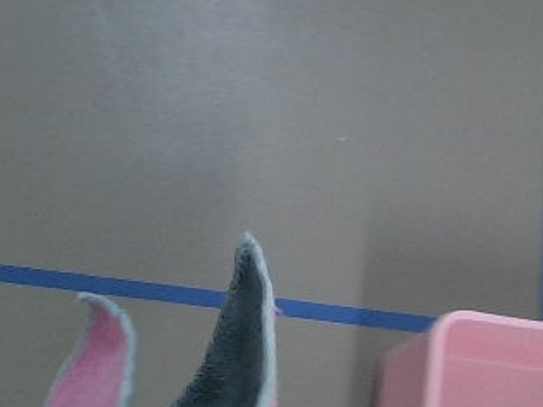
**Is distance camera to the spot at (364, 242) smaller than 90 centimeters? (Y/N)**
Y

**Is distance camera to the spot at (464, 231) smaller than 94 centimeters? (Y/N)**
Y

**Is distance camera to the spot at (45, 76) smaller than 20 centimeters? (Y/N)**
N

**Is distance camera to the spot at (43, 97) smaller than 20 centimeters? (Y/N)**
N

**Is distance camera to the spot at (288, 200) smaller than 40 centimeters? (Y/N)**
N

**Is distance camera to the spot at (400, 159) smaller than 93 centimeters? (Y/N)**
Y

